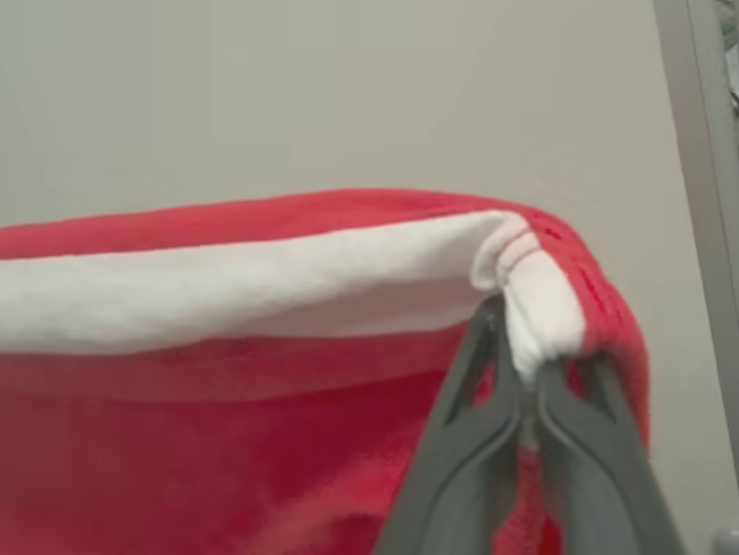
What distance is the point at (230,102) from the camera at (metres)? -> 0.486 m.
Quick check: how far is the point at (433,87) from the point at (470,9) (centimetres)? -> 5.1 cm.
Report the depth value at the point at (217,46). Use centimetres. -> 47.2 cm.
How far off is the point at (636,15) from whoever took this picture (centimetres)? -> 35.1 cm.
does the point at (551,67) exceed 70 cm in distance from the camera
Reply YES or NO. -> NO.
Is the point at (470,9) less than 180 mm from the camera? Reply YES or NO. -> NO.
